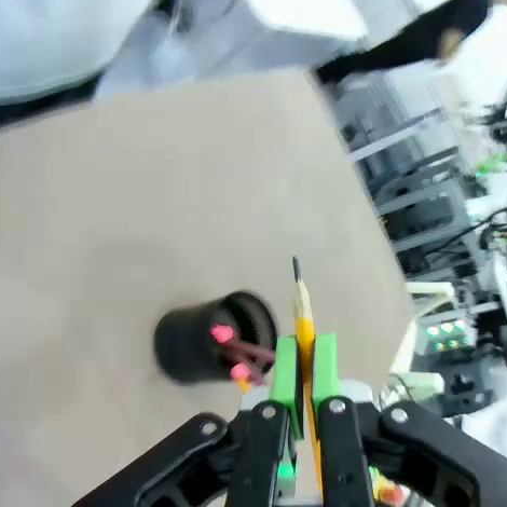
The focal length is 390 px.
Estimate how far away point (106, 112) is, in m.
0.38
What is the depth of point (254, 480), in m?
0.08
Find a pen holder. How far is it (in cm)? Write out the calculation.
Location: (189, 355)
Edges: (204, 303), (226, 378)
Size in the image = √((226 − 204)² + (378 − 303)²) = 78 px
Physical size ≈ 7.1 cm
Distance = focal length × physical size ÷ size in the image = 390 × 7.1 ÷ 78 = 35.5 cm
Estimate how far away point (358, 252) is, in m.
0.74
